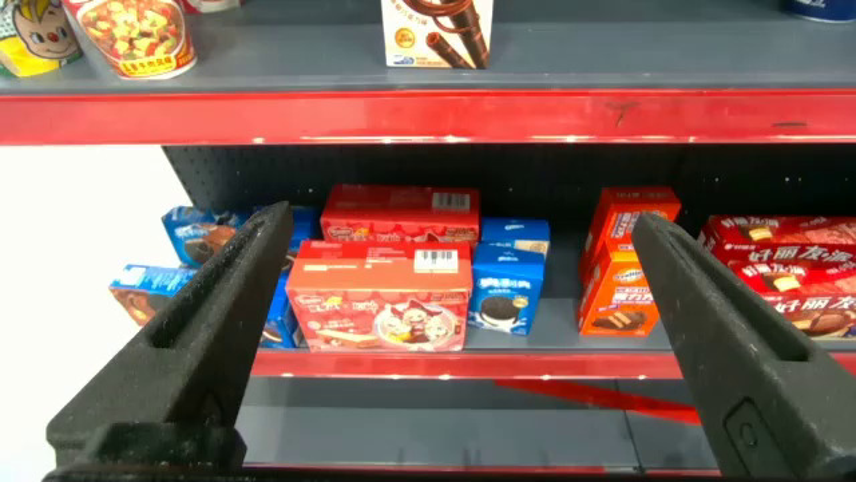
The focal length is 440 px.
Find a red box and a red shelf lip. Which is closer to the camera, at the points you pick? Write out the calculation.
Red box: at (379, 293), depth ≈ 53.8 cm
Red shelf lip: at (474, 114), depth ≈ 34.4 cm
Comparison: 34.4 < 53.8
Answer: red shelf lip
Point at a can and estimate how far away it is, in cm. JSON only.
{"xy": [135, 28], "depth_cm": 33.9}
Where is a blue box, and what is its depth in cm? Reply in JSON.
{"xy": [506, 268], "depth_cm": 57.7}
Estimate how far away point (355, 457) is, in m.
0.911
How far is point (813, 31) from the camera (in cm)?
40.1
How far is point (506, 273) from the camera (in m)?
0.575
